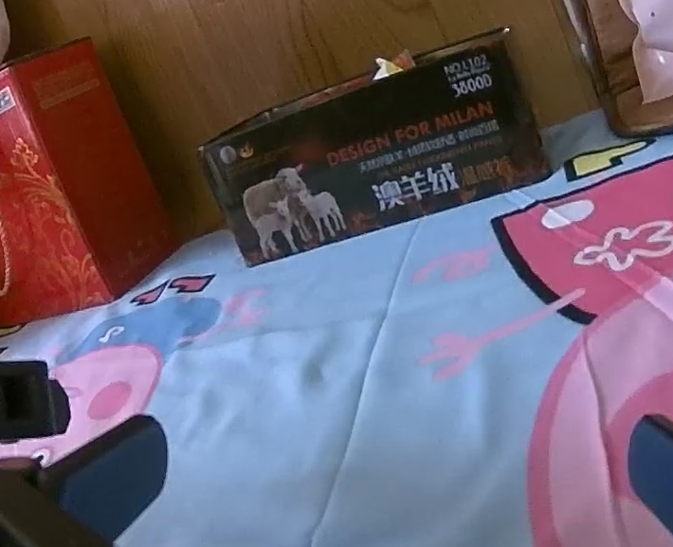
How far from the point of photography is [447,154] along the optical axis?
0.389 metres

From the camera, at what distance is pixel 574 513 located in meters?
0.161

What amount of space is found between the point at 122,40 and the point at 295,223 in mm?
266

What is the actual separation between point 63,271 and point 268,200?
20.4 centimetres

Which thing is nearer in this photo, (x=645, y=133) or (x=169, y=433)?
(x=169, y=433)

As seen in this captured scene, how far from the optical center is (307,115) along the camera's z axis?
0.407m

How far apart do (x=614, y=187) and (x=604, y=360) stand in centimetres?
14.4

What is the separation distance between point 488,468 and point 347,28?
41.2 centimetres

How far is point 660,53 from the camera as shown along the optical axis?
415mm

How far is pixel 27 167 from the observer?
49.5cm

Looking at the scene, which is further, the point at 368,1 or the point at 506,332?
the point at 368,1

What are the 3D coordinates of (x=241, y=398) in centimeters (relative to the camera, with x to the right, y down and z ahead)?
(-4.0, 5.2, 29.0)

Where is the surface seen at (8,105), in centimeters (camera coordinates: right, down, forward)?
(-24.6, -12.2, 47.6)

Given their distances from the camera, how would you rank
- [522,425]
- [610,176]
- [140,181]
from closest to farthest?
1. [522,425]
2. [610,176]
3. [140,181]

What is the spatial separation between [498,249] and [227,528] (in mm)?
177

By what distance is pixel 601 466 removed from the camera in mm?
169

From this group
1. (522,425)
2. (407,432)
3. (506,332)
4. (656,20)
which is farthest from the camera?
(656,20)

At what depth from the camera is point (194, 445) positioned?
0.270m

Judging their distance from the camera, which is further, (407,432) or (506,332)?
(506,332)

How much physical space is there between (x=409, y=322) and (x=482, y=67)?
0.160m

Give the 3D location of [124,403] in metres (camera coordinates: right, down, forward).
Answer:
(-0.104, 0.063, 0.333)

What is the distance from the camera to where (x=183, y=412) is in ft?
0.986

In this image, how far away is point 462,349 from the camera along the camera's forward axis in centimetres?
25.1
